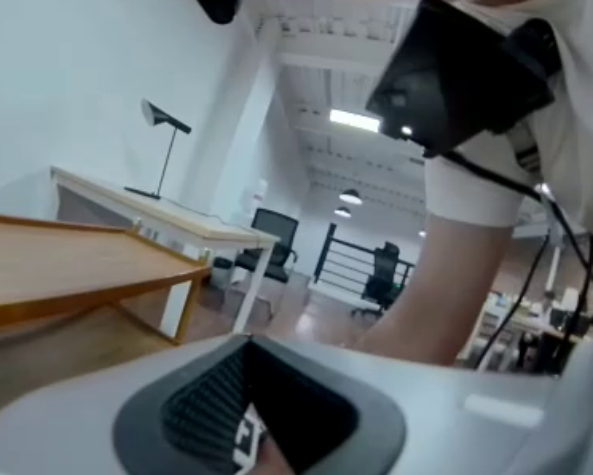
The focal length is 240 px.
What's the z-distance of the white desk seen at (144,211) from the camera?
62 cm
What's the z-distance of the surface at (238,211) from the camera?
259 cm
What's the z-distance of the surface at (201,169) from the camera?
187 cm
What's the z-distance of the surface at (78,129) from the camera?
78 cm
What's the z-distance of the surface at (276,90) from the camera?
288 cm
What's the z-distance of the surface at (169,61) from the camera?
117 cm
